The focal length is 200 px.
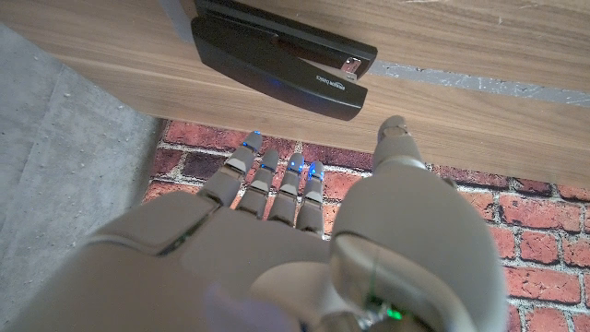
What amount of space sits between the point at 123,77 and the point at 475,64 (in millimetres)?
424

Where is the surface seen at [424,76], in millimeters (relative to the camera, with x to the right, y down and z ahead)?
(124, -89, 203)

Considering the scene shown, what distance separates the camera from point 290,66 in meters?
0.16

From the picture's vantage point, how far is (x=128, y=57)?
24.8 cm

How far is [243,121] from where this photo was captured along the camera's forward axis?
0.38 meters

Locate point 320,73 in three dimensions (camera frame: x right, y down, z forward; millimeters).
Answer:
(17, -75, 166)

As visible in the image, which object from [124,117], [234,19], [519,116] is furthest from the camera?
[124,117]

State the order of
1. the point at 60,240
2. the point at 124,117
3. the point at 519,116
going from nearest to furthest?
1. the point at 519,116
2. the point at 60,240
3. the point at 124,117

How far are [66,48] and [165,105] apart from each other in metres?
0.13

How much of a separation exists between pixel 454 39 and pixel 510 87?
0.10 meters

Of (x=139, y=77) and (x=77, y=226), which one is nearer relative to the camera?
(x=139, y=77)

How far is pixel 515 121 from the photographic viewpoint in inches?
9.88

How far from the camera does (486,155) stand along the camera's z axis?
365 mm

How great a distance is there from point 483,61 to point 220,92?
0.30 metres

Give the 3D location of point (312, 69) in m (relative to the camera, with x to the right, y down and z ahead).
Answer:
(0.011, -0.077, 0.165)

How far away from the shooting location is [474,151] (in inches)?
14.07

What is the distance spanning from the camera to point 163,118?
0.43 metres

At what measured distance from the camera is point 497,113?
0.24 metres

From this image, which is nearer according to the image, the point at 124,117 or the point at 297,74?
the point at 297,74

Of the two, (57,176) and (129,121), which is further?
(129,121)

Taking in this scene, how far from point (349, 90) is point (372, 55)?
0.04 m

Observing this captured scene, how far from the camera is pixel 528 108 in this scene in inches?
8.88

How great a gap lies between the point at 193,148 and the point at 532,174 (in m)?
0.70
